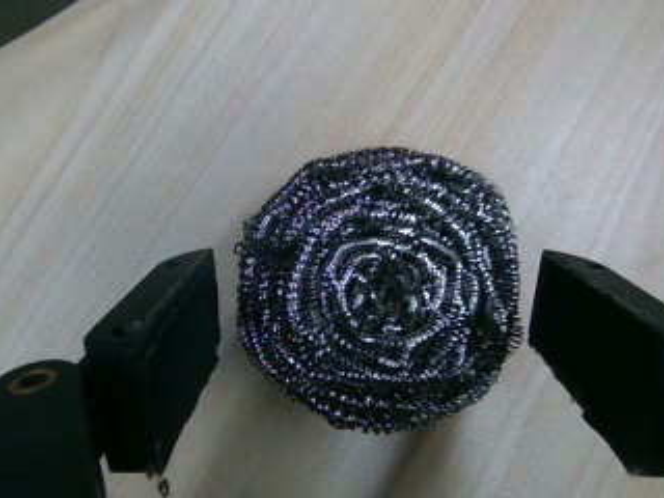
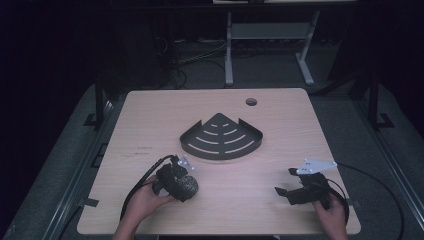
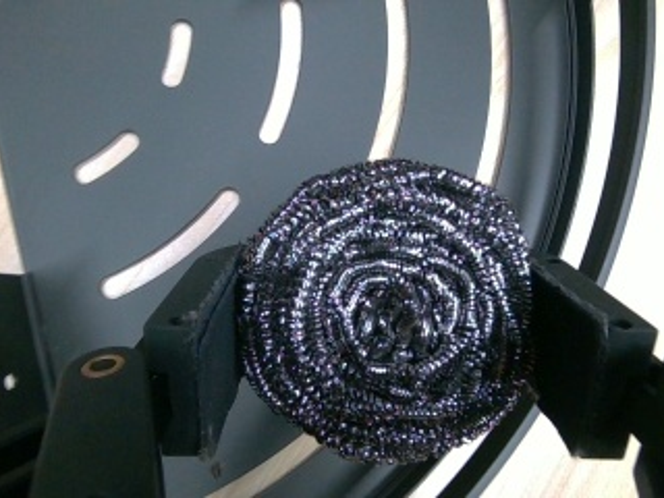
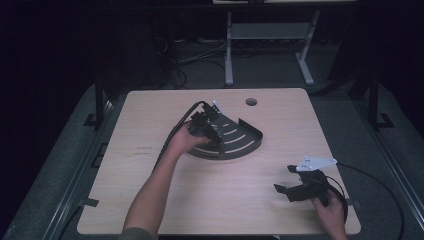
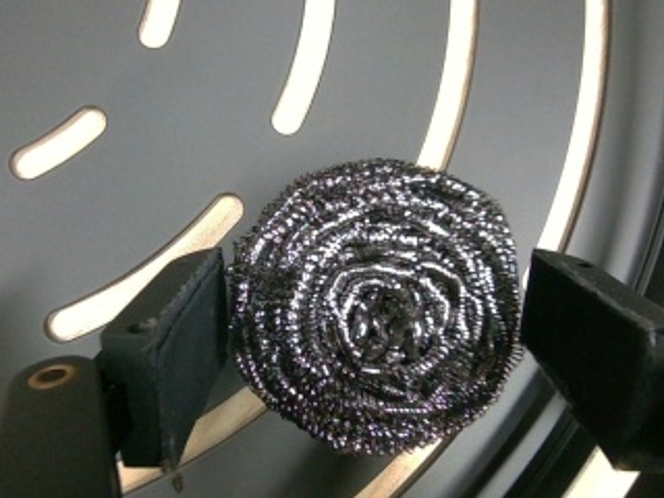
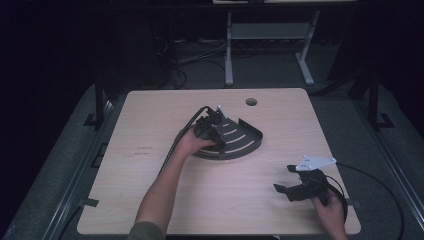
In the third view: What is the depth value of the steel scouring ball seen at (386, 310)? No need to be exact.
81 millimeters

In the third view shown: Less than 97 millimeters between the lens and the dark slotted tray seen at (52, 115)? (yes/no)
No

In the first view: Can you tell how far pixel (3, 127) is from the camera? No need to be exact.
122 millimeters

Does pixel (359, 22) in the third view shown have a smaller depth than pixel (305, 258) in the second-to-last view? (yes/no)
No

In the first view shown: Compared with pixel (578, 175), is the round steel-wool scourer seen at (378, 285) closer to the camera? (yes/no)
Yes

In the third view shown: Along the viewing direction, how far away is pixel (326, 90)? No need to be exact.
168 millimeters

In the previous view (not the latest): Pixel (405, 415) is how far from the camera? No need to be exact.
81 millimeters

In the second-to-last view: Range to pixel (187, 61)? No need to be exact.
118 millimeters

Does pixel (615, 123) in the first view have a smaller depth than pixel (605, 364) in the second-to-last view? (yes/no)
No

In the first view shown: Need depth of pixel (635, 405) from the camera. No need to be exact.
70 millimeters

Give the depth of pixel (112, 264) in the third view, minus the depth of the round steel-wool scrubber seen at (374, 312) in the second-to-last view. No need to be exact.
77 millimeters

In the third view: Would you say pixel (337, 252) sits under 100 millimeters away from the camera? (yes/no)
Yes

